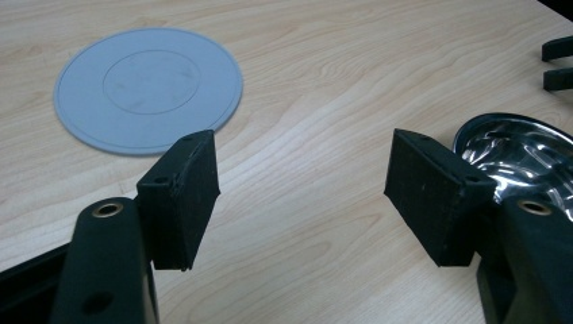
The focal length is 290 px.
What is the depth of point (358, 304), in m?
0.193
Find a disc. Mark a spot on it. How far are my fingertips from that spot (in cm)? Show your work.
Where the fingertips would meet: pixel (299, 149), depth: about 10.8 cm
Disc: pixel (147, 89), depth: about 26.3 cm
Forward = object depth - fingertip depth = 26.3 - 10.8 = 15.5 cm
Right of the fingertips: about -12.9 cm
Down from the fingertips: about -6.1 cm
Straight-line distance = sqrt(forward^2 + right^2 + down^2) = sqrt(15.5^2 + (-12.9)^2 + (-6.1)^2) = 21.1 cm
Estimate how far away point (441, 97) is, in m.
0.316
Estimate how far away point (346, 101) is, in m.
0.292
